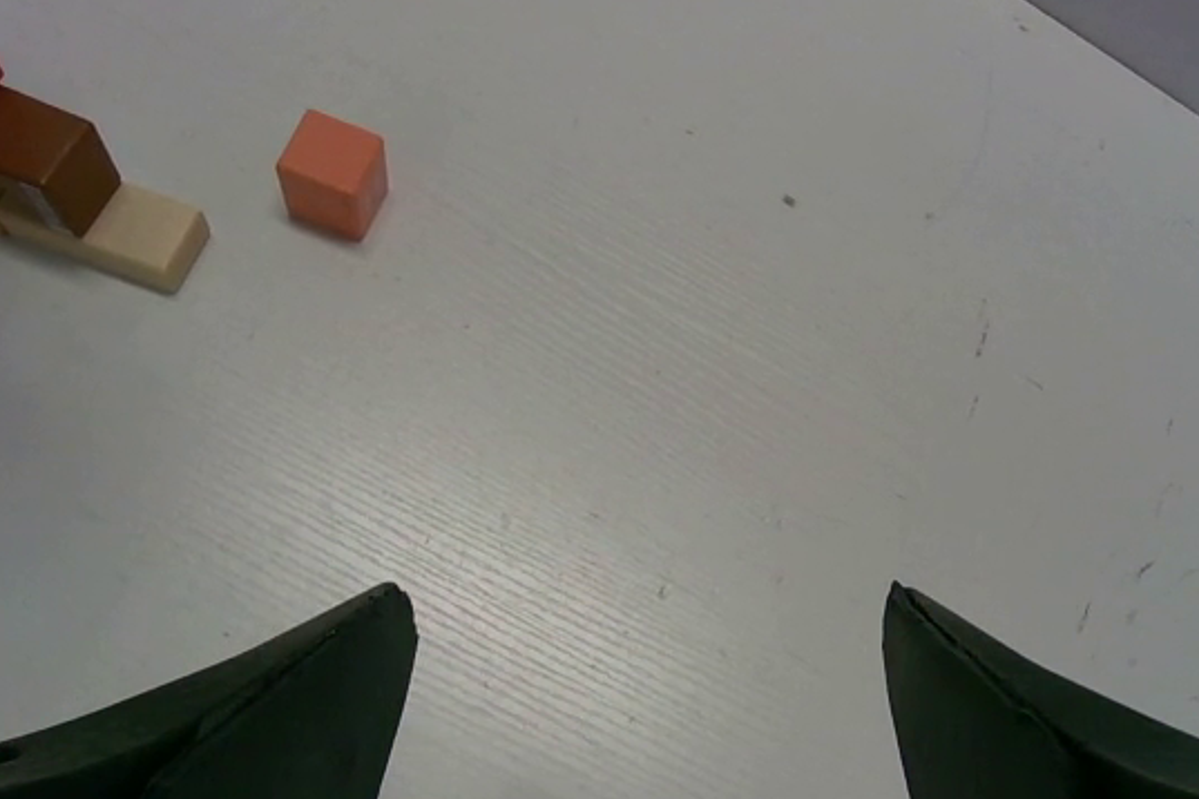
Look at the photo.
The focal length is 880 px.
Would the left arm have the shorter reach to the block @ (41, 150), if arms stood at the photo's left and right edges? yes
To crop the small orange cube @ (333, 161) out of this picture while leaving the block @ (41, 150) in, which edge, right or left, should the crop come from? right
